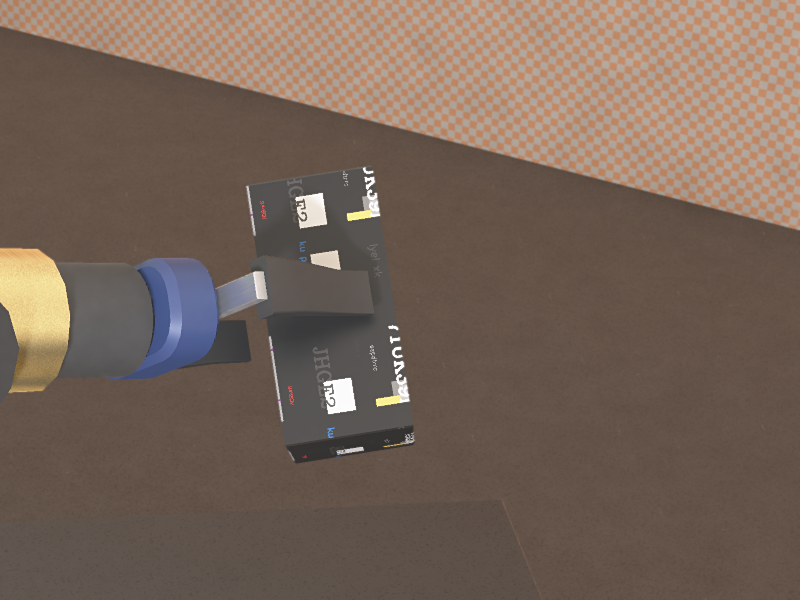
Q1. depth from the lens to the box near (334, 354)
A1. 1.07m.

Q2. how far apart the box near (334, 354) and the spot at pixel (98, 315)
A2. 0.13m.

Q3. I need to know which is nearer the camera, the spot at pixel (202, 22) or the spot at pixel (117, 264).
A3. The spot at pixel (117, 264).

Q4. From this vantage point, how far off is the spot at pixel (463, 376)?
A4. 3.07m.

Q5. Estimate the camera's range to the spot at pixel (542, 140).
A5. 3.72m.

